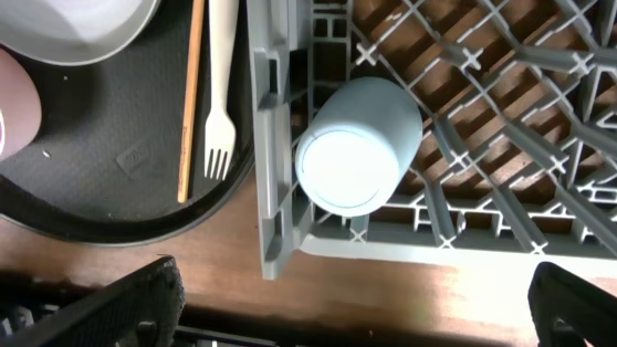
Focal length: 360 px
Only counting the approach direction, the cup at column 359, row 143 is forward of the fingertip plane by 3.7 inches.
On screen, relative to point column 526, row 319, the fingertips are higher.
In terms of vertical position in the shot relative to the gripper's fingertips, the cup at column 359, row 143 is further up.
